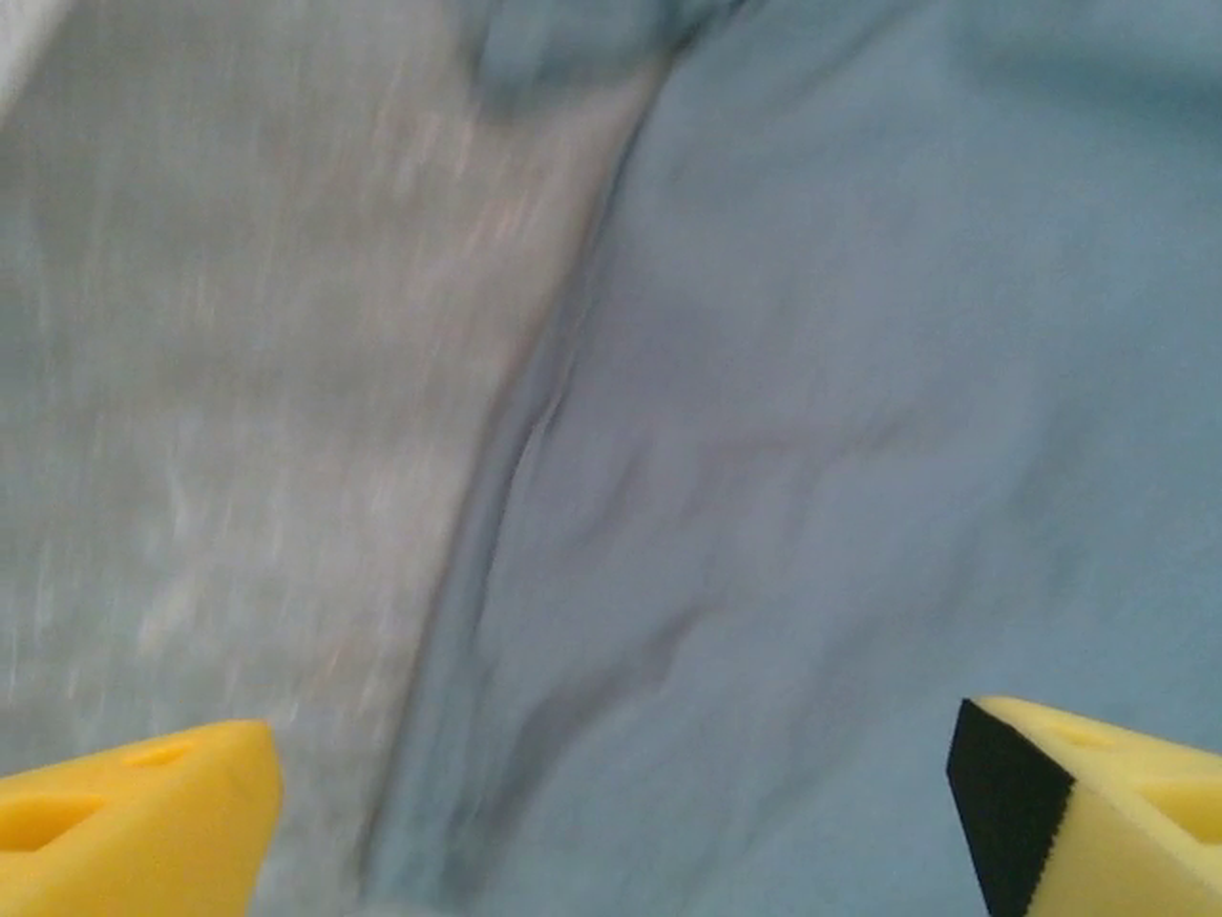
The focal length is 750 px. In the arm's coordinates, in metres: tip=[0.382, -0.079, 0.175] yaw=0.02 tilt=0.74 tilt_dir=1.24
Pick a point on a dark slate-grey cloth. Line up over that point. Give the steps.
Dark slate-grey cloth: pixel (854, 449)
Where the gripper would land: (470, 678)
Gap right in the picture ≈ 0.149 m
Gap up in the picture ≈ 0.084 m
Picture right, in the arm's axes = (cos(yaw), sin(yaw)) = (cos(0.02), sin(0.02)) = (1.000, 0.020)
Picture up, in the arm's axes = (-sin(yaw), cos(yaw)) = (-0.020, 1.000)
Move = gap right * picture right + gap up * picture up = 0.149 * (1.000, 0.020) + 0.084 * (-0.020, 1.000) = (0.147, 0.087) m
New position = tip + move = (0.382, -0.079) + (0.147, 0.087) = (0.529, 0.008) m
Length of the move = sqrt(0.147^2 + 0.087^2) = 0.171 m
Lined up already (within 0.02 m)? 0.171 >= 0.02, so no
